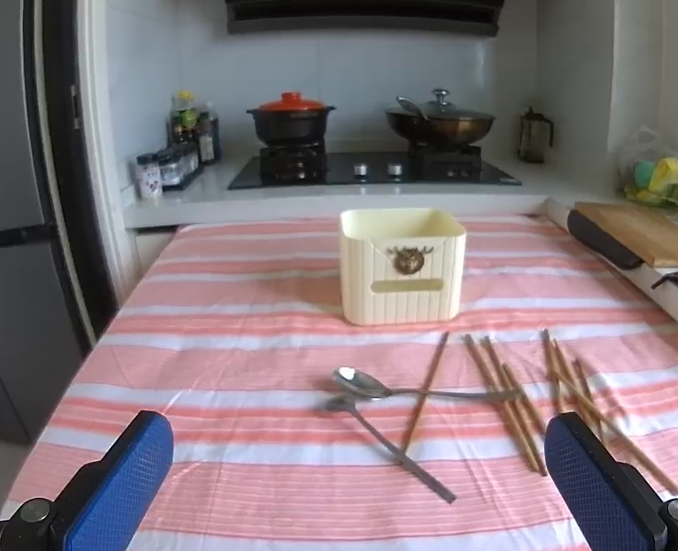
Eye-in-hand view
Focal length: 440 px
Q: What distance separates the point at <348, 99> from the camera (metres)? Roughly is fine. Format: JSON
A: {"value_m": 1.4}
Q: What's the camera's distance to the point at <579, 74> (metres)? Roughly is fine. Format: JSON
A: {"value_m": 1.1}
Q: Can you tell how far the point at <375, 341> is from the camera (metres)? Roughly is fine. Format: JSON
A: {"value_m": 0.6}
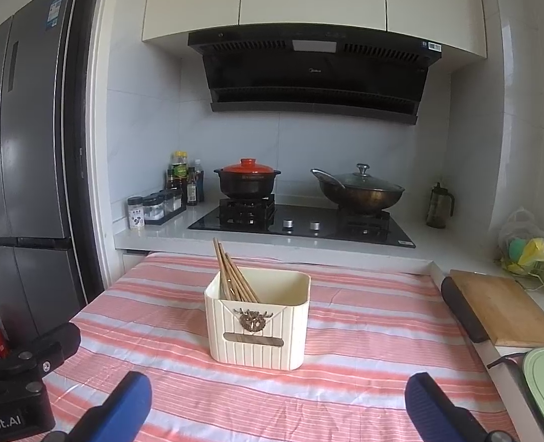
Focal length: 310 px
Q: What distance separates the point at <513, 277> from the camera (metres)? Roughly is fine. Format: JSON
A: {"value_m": 0.7}
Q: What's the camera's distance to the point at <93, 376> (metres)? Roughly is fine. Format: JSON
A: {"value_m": 0.4}
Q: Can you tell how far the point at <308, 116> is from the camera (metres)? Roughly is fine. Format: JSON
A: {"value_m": 1.3}
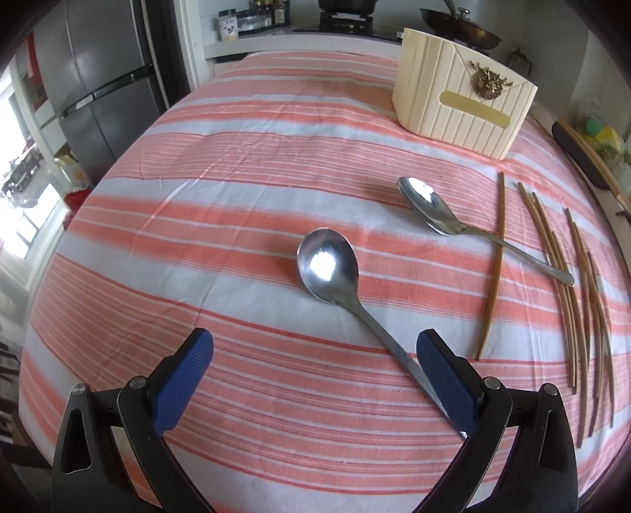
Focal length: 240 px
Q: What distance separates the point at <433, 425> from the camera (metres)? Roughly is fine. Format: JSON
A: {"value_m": 0.1}
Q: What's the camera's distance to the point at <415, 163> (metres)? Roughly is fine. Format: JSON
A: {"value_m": 0.2}
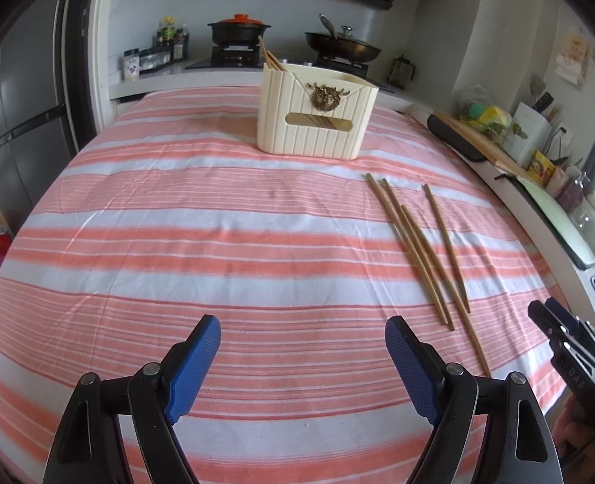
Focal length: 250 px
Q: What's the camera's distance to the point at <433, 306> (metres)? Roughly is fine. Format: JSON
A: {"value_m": 0.2}
